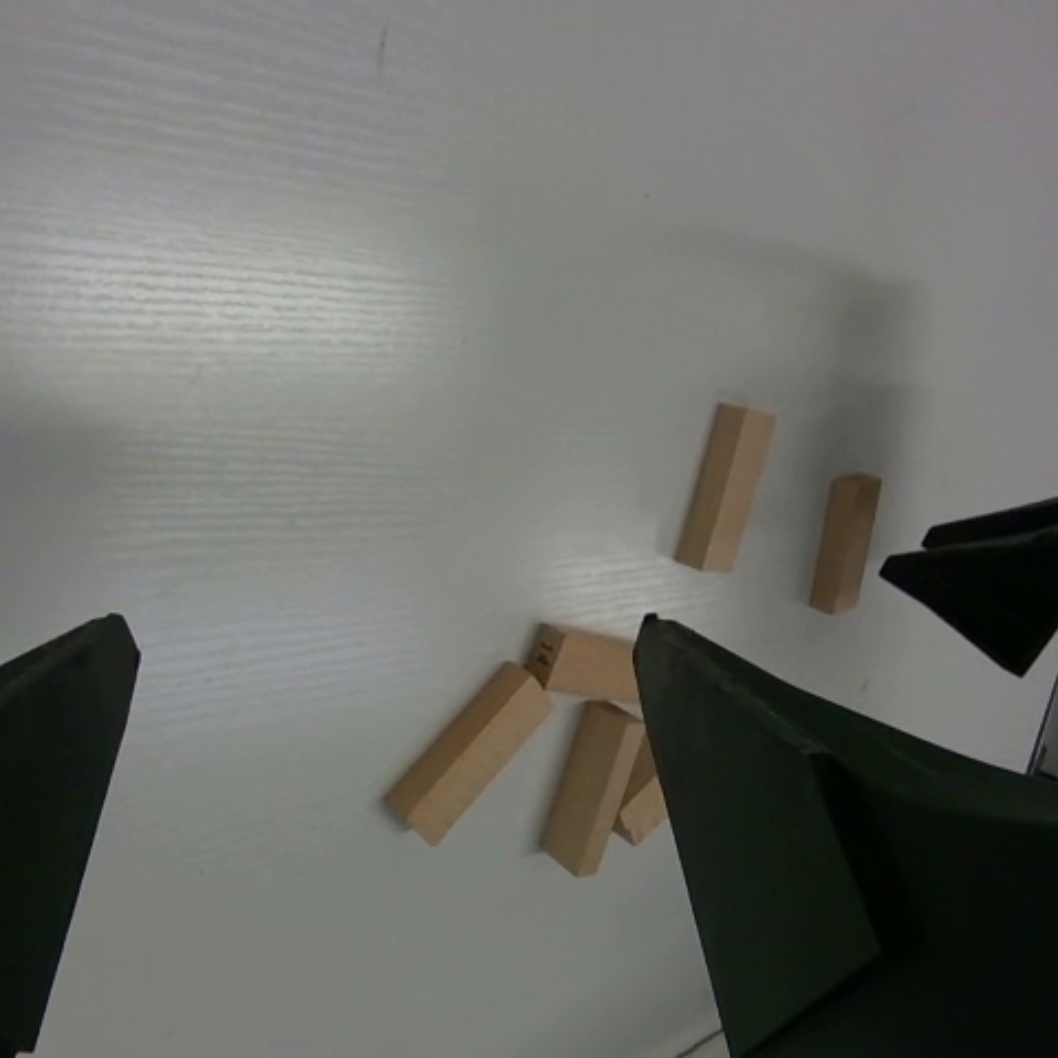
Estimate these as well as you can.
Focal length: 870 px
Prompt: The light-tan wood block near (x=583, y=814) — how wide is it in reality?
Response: 1.1 inches

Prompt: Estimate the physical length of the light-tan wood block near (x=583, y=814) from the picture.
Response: 3.1 inches

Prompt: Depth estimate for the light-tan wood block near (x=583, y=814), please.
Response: 15.1 inches

